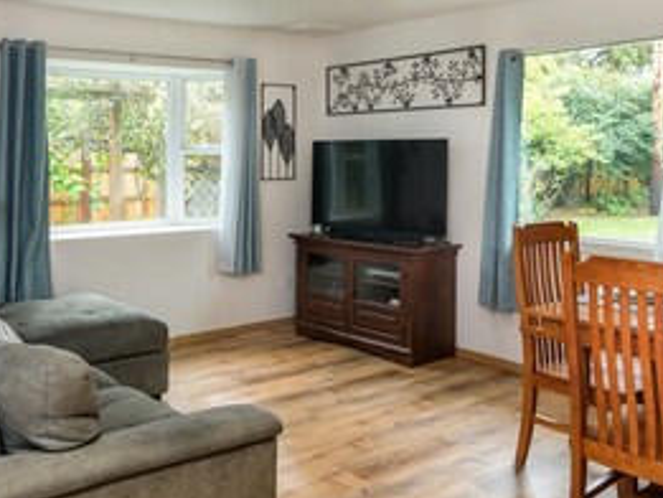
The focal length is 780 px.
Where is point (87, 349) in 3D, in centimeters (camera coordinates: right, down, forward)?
(-126, 51, 395)

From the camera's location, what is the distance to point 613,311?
105 inches

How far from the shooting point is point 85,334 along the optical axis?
3.94 metres

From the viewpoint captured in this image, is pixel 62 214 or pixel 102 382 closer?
pixel 102 382

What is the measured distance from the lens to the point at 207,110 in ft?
18.5

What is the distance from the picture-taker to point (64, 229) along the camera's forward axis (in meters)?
5.01

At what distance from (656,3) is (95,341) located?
3.46m

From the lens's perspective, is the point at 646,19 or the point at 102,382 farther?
the point at 646,19

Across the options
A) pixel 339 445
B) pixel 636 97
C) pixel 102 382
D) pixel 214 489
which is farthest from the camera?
pixel 636 97

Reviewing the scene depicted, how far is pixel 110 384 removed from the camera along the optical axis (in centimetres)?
316

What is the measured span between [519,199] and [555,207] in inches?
8.9

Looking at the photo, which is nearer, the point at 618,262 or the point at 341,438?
the point at 618,262

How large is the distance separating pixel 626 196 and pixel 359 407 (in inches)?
77.4

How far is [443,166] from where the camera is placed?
5.25 meters

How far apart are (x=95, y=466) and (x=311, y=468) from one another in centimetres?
169

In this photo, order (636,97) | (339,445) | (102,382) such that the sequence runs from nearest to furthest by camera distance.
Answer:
(102,382) < (339,445) < (636,97)

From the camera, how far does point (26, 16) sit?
14.7 feet

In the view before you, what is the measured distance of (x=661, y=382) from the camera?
2566 mm

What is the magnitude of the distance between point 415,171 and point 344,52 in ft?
4.13

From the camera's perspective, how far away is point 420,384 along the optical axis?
15.9 ft

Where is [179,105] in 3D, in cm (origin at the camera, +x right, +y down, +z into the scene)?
(-112, -105, 548)

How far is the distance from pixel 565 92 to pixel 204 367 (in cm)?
284

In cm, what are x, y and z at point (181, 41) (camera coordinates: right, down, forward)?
(-107, -147, 527)
